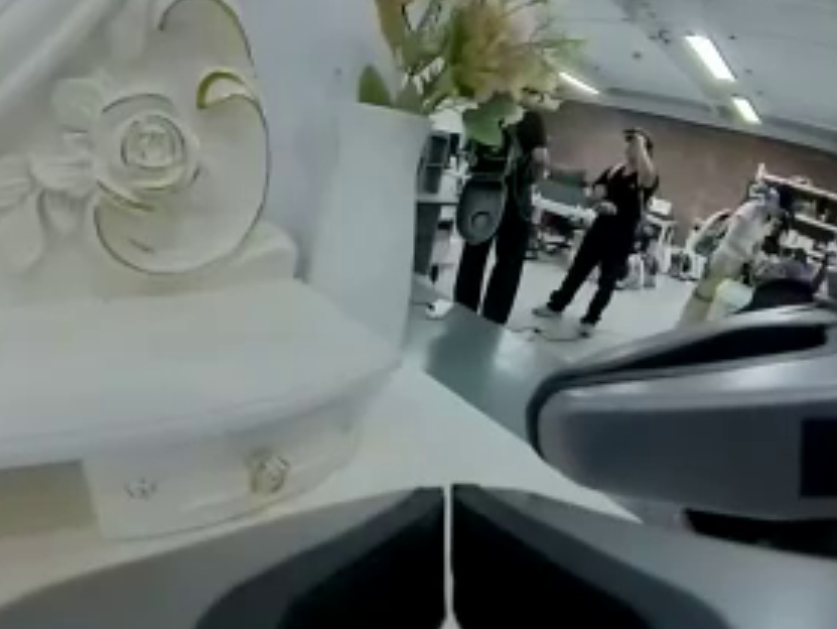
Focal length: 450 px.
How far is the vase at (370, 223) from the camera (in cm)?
35.4
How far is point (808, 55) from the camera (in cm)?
304.1
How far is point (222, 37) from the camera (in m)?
0.243
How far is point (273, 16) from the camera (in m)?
0.294
